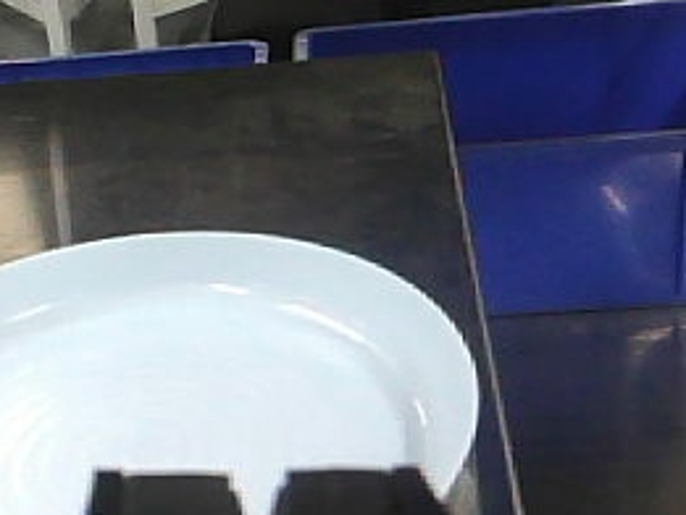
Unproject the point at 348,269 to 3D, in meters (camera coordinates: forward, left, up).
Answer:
(0.354, -0.001, -0.003)

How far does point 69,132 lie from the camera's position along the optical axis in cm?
52.5

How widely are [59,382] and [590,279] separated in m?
0.67

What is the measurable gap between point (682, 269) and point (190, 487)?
89.9 centimetres

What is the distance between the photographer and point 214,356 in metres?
0.36

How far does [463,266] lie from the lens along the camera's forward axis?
0.40 meters

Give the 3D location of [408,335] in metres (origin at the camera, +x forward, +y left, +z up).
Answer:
(0.338, -0.017, -0.020)

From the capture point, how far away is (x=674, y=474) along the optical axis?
0.91 metres

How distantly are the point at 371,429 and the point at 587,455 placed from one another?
2.086ft

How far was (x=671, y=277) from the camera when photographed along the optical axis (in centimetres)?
98.1

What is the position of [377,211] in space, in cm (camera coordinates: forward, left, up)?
(43.4, -1.1, 1.5)

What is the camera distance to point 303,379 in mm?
350

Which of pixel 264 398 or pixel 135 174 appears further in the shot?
pixel 135 174

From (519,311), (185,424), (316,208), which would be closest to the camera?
(185,424)

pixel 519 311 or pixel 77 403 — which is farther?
pixel 519 311

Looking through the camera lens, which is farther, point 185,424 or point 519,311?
point 519,311

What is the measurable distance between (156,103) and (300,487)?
1.463 ft

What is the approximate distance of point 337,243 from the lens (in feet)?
1.37

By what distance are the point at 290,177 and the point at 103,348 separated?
122 mm

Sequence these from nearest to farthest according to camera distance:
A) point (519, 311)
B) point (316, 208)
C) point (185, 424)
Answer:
point (185, 424), point (316, 208), point (519, 311)

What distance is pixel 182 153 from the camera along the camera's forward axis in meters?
0.50

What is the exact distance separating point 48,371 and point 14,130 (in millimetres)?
193

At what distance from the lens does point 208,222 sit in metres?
0.44
